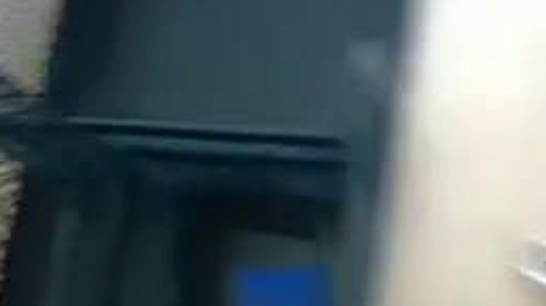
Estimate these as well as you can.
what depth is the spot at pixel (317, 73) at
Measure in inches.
7.6 inches
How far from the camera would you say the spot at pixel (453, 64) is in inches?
7.4 inches
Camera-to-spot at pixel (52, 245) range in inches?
7.7 inches
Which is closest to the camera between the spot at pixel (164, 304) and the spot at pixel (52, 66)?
the spot at pixel (164, 304)
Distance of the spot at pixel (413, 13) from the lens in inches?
7.6 inches
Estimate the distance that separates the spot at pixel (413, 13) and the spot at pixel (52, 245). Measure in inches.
4.7 inches
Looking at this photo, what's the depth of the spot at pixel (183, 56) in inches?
8.2 inches
